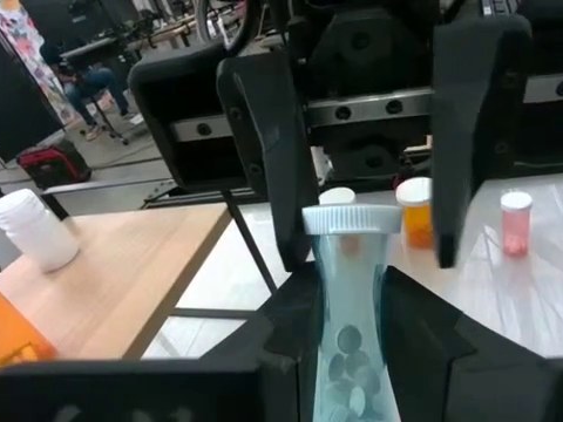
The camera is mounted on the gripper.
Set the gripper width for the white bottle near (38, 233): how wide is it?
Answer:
3.5 centimeters.
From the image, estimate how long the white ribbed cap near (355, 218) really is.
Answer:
2.5 centimeters.
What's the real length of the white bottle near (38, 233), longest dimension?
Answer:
6.6 centimeters.
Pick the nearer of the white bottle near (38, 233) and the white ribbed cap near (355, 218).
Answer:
The white ribbed cap.
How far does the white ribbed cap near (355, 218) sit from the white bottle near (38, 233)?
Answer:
29.2 centimeters.
